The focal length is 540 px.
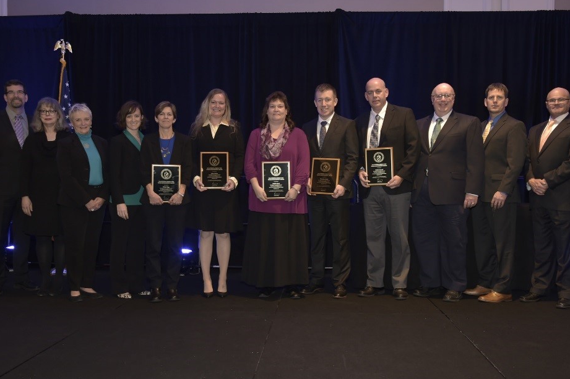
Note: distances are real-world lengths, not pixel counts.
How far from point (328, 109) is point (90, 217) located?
2140mm

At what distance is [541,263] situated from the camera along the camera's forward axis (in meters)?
4.48

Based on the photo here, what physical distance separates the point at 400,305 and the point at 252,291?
1337 mm

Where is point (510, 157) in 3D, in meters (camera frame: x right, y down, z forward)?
(1.81, -0.25, 4.39)

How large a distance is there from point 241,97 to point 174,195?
247cm

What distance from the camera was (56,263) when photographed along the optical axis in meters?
4.57

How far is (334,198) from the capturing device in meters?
4.46

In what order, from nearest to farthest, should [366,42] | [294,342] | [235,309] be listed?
[294,342], [235,309], [366,42]

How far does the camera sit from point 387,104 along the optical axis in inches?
180

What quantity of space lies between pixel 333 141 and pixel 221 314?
1.65m

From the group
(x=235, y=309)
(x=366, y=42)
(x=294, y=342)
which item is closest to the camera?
(x=294, y=342)

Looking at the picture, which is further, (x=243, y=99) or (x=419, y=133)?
(x=243, y=99)

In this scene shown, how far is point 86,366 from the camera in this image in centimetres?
284

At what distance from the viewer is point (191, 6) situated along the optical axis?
6795 millimetres

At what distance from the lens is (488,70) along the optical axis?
20.6ft

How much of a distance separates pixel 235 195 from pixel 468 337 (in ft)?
6.83

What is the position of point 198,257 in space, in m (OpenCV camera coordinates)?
(-1.00, 0.79, 6.32)

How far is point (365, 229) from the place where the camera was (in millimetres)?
4780

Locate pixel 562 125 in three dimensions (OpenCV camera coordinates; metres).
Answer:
(2.22, -0.51, 4.38)

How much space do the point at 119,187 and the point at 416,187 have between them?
7.96 feet

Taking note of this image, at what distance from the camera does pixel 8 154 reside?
4.75m

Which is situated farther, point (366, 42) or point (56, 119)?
point (366, 42)

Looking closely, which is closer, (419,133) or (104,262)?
(419,133)
